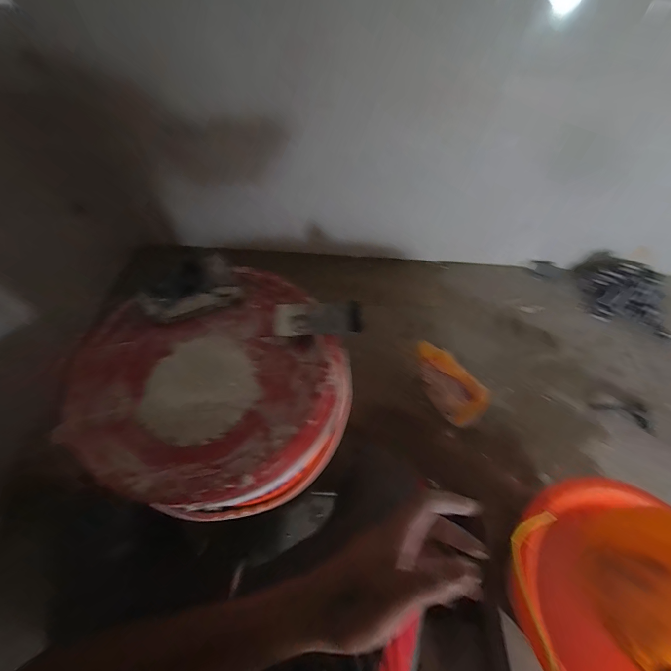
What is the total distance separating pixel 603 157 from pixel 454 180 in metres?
0.371

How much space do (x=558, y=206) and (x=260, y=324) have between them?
982 mm

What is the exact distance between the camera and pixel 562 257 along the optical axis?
1.020 m

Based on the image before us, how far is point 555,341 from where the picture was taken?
84.2cm

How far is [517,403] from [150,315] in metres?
0.764

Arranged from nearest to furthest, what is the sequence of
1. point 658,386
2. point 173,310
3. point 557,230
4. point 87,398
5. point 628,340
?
point 87,398 → point 173,310 → point 658,386 → point 628,340 → point 557,230

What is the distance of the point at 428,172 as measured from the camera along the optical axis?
3.203 feet

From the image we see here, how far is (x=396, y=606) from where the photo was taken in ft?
0.682

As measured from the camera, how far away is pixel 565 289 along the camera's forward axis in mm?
965

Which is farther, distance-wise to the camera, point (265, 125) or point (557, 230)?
point (557, 230)

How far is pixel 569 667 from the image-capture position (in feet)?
1.234

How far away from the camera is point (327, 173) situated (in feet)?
2.927

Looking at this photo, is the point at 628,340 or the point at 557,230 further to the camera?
the point at 557,230

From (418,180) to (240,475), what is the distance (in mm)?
968

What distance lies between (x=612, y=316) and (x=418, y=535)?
980 mm

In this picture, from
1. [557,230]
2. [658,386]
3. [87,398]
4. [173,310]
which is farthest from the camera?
[557,230]

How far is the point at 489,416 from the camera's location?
0.745m

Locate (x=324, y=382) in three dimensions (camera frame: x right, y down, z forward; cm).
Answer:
(-1.2, 5.3, 36.5)

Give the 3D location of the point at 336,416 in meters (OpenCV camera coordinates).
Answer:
(0.001, 0.096, 0.387)

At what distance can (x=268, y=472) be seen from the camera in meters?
0.332

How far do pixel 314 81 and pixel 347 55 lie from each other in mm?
101

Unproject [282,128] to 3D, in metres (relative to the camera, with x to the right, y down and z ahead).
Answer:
(-0.116, -0.457, 0.717)

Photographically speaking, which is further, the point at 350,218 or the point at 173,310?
the point at 350,218
